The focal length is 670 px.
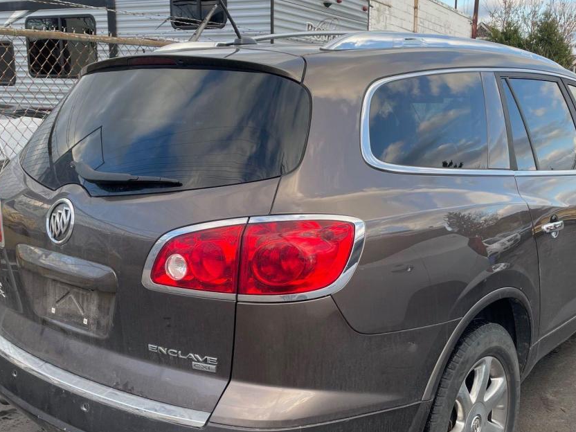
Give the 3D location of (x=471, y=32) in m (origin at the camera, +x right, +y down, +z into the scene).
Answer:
(6.16, -6.18, 22.54)

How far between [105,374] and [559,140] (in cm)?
244

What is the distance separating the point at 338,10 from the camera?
10.9 metres

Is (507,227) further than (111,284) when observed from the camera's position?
Yes

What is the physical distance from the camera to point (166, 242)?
2048 mm

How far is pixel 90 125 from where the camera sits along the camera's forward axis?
8.50 ft

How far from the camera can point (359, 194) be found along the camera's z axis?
6.93 feet

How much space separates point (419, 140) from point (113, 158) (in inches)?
42.6

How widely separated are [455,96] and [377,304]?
3.54ft

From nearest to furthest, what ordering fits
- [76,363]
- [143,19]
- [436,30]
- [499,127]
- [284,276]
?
[284,276], [76,363], [499,127], [143,19], [436,30]

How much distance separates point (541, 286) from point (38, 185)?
2.13 metres

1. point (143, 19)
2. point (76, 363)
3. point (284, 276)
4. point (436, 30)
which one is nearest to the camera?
point (284, 276)

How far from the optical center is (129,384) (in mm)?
2144

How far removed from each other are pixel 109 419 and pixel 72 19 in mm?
9682

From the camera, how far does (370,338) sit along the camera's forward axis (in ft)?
6.74

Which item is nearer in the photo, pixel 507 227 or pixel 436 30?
pixel 507 227

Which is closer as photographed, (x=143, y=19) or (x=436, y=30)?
(x=143, y=19)

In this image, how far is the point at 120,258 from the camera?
2144 mm

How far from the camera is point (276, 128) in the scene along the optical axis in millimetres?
2148

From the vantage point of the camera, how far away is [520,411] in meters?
3.55

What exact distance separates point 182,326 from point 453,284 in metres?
0.93

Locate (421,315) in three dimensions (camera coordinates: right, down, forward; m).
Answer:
(0.44, 0.33, 2.19)

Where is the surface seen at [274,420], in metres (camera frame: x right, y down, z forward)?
(-0.04, 0.59, 1.93)
